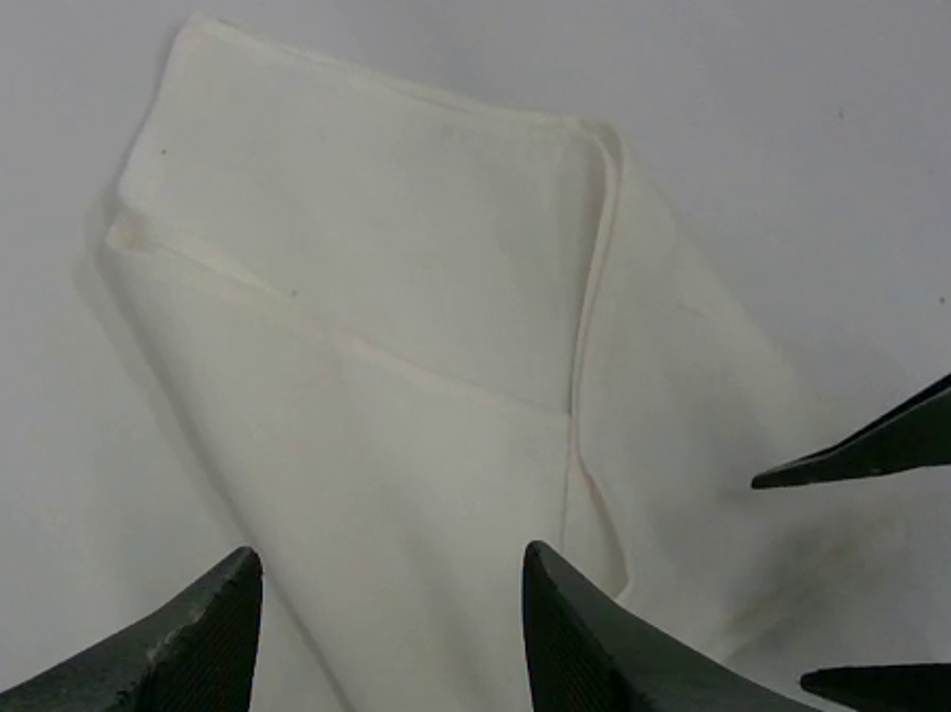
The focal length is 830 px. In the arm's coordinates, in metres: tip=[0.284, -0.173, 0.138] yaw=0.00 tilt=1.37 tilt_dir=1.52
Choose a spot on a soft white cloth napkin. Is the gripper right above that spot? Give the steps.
Soft white cloth napkin: pixel (445, 340)
Going straight down, the gripper lands at: (299, 704)
Offset right in the picture ≈ 0.050 m
Offset up in the picture ≈ 0.142 m
Picture right, in the arm's axes = (cos(yaw), sin(yaw)) = (cos(0.00), sin(0.00)) = (1.000, 0.000)
Picture up, in the arm's axes = (-sin(yaw), cos(yaw)) = (0.000, 1.000)
Move = offset right × picture right + offset up × picture up = 0.050 × (1.000, 0.000) + 0.142 × (0.000, 1.000) = (0.050, 0.142) m
Target = tip + move = (0.284, -0.173) + (0.050, 0.142) = (0.334, -0.031) m
Length of the move = √(0.050² + 0.142²) = 0.151 m
Lined up (within 0.02 m)? 0.151 ≥ 0.02, so no
